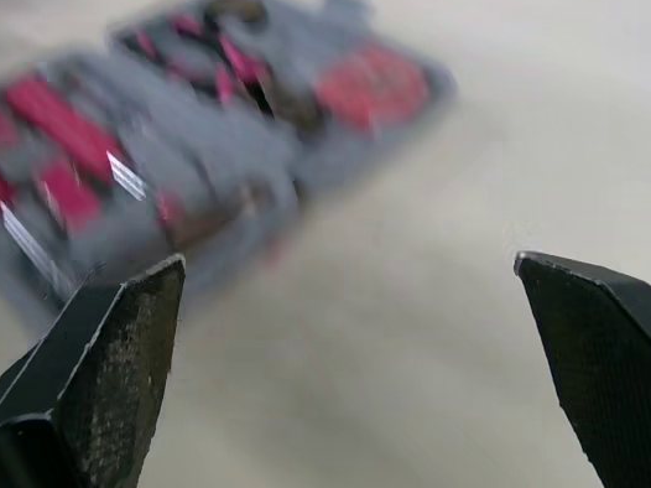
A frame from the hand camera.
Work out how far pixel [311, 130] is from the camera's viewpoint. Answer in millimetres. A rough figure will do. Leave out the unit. 251
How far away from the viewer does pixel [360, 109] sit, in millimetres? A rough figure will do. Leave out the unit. 255
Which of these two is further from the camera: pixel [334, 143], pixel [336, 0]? pixel [336, 0]
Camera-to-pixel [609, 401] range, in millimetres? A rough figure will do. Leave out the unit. 74
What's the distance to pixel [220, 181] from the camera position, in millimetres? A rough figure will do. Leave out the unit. 227
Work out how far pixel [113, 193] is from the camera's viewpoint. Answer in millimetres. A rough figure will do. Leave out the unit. 219
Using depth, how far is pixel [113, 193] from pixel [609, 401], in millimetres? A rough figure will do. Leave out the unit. 208
